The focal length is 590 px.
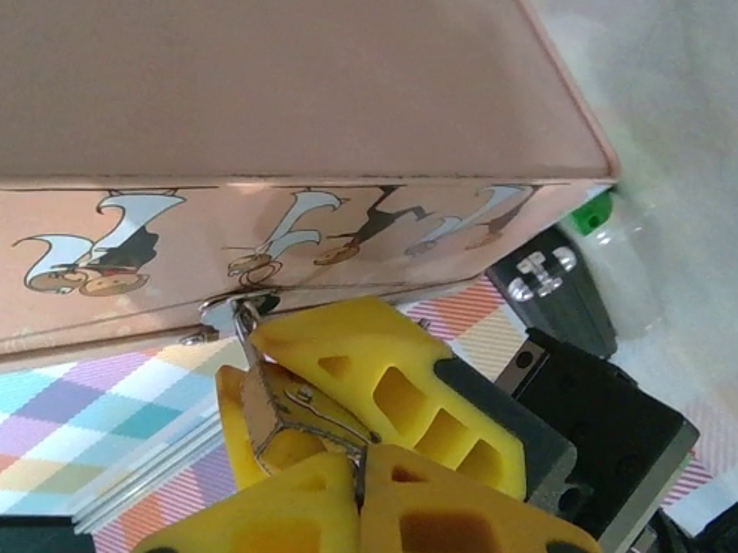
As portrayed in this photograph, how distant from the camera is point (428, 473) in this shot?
3.20 inches

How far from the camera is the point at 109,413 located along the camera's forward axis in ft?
2.875

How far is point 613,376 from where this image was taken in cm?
15.3

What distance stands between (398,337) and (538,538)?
58 mm

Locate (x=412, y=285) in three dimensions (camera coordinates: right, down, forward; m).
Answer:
(0.014, 0.003, 0.197)

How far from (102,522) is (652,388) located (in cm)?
94.7

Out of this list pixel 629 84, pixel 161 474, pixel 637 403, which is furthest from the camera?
pixel 161 474

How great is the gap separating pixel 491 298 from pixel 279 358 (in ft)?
2.845

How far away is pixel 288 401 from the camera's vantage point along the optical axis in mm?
107

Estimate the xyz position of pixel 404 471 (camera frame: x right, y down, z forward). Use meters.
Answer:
(0.005, 0.027, 0.083)

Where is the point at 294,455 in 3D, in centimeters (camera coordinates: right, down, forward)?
(-1.3, 3.1, 10.1)

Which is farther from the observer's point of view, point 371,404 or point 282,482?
point 371,404

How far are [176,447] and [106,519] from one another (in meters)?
0.202

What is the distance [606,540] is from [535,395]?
4.5cm

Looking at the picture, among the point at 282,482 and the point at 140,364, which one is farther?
the point at 140,364

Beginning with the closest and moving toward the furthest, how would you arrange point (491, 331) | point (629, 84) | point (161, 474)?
point (629, 84) < point (491, 331) < point (161, 474)

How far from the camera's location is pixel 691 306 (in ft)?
1.148

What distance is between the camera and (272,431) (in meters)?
0.100

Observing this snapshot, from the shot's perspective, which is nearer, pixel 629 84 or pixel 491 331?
pixel 629 84

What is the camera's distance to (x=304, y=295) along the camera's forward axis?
0.557 ft

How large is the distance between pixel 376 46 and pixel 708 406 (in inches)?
18.01

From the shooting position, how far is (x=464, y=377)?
12.0 centimetres

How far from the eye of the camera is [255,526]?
72 mm
